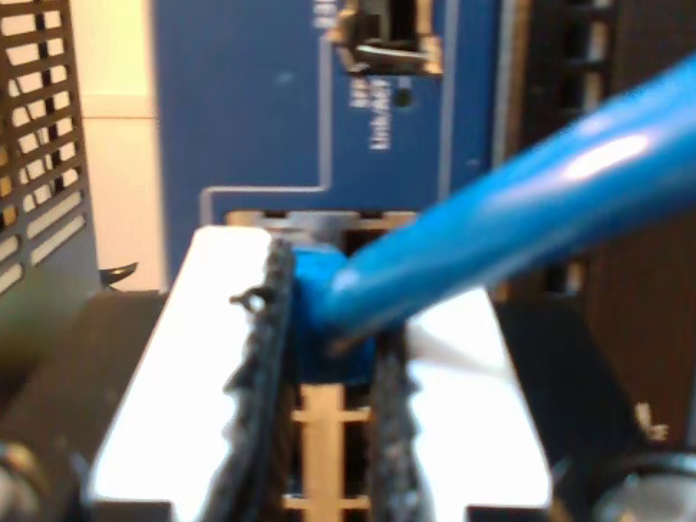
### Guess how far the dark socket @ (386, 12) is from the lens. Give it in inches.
I'd estimate 4.2 in.

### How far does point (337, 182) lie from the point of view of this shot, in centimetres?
11.4 cm or so.

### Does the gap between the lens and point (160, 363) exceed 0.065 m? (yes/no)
yes

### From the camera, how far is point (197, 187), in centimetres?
11.5 cm from the camera.

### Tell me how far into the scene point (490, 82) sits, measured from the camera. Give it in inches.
Somewhere near 4.3 in.

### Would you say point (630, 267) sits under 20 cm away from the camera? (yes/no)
yes

